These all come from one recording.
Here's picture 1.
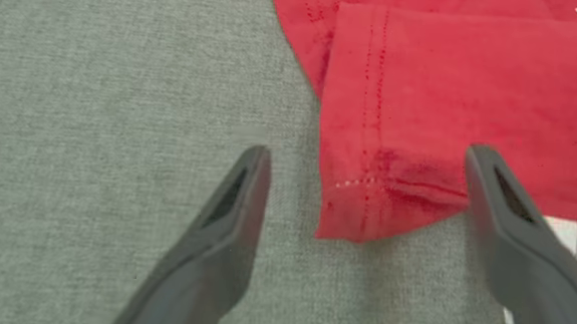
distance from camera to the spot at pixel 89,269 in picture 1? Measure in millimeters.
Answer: 139 mm.
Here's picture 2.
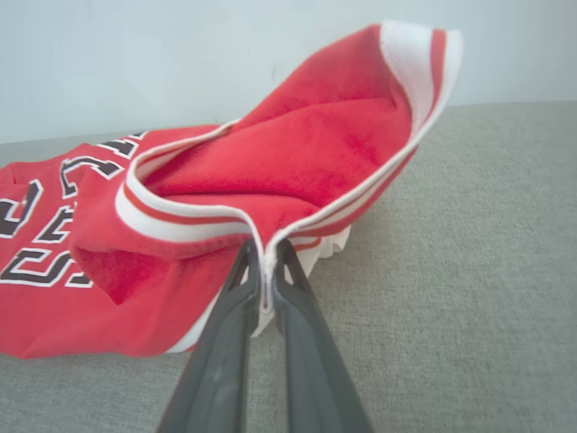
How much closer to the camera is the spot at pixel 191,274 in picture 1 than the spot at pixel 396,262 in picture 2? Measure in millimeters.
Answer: 92 mm.
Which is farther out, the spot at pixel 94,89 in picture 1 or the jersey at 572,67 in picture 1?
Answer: The spot at pixel 94,89 in picture 1.
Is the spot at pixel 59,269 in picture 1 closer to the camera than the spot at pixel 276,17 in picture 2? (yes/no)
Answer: Yes.
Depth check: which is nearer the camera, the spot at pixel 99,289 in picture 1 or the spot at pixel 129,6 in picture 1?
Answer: The spot at pixel 99,289 in picture 1.
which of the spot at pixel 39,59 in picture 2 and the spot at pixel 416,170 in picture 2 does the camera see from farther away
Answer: The spot at pixel 39,59 in picture 2.
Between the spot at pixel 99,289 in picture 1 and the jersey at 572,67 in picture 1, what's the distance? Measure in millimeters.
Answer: 149 mm.
